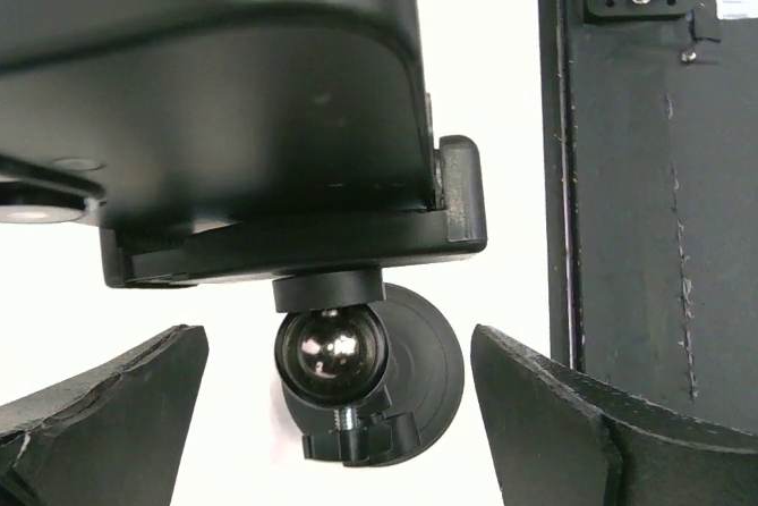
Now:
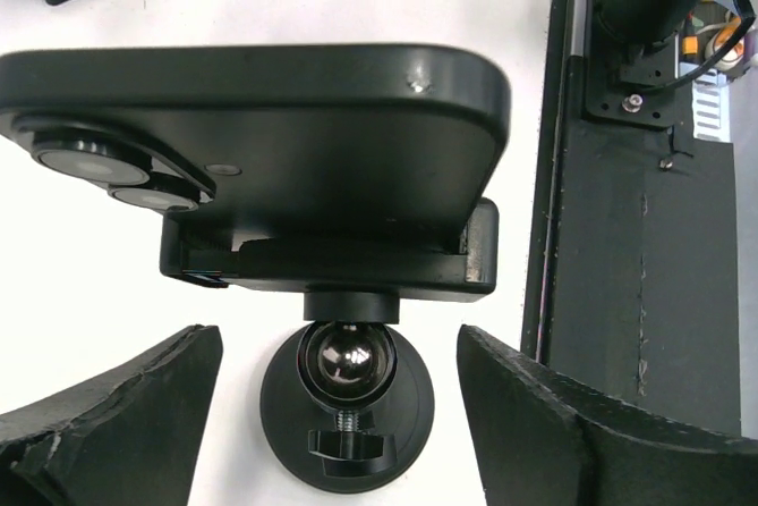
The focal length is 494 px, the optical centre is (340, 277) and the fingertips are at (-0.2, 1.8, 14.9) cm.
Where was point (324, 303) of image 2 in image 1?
[293, 291]
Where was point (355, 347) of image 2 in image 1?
[337, 335]
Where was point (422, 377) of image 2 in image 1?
[449, 340]
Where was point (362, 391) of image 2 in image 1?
[352, 385]
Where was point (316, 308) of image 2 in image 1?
[286, 298]
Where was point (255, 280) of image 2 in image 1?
[212, 278]
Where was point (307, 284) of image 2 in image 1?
[272, 272]
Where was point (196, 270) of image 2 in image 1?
[145, 277]
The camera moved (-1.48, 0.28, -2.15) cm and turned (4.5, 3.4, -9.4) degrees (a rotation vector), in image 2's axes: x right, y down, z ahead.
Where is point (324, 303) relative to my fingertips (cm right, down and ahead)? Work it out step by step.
Same point in image 1: (293, 291)
Lens distortion: small
Corrected for the turn = (293, 291) rotated by (-4.5, -3.4, 9.4) degrees = (258, 320)
Parallax in x = 258 − 324 = -66 px
Pixels from centre = 258 − 340 = -82 px
Depth = (focal length × move right − pixels from centre × move ahead) / parallax = (494 × (-1.48) − (-82) × (-2.15)) / (-66) = (-731.12 − 176.3) / (-66) = -907.42 / (-66) = 13.7 cm
Right of the camera = (x − centre x) × depth / focal length = (324 − 340) × 13.7 / 494 = -0.4 cm
Down from the camera = (y − centre y) × depth / focal length = (303 − 277) × 13.7 / 494 = 0.7 cm
Offset = (right, down, depth) − fingertips = (-0.4, 0.7, 13.7) − (-0.2, 1.8, 14.9) = (-0.2, -1.1, -1.2) cm
Between the fingers? maybe
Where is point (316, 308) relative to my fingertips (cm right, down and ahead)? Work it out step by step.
Same point in image 1: (286, 298)
Lens distortion: small
Corrected for the turn = (286, 298) rotated by (-4.5, -3.4, 9.4) degrees = (250, 326)
Parallax in x = 250 − 316 = -66 px
Pixels from centre = 250 − 340 = -90 px
Depth = (focal length × move right − pixels from centre × move ahead) / parallax = (494 × (-1.48) − (-90) × (-2.15)) / (-66) = (-731.12 − 193.5) / (-66) = -924.62 / (-66) = 14.0 cm
Right of the camera = (x − centre x) × depth / focal length = (316 − 340) × 14.0 / 494 = -0.7 cm
Down from the camera = (y − centre y) × depth / focal length = (308 − 277) × 14.0 / 494 = 0.9 cm
Offset = (right, down, depth) − fingertips = (-0.7, 0.9, 14.0) − (-0.2, 1.8, 14.9) = (-0.5, -0.9, -0.9) cm
Between the fingers? maybe
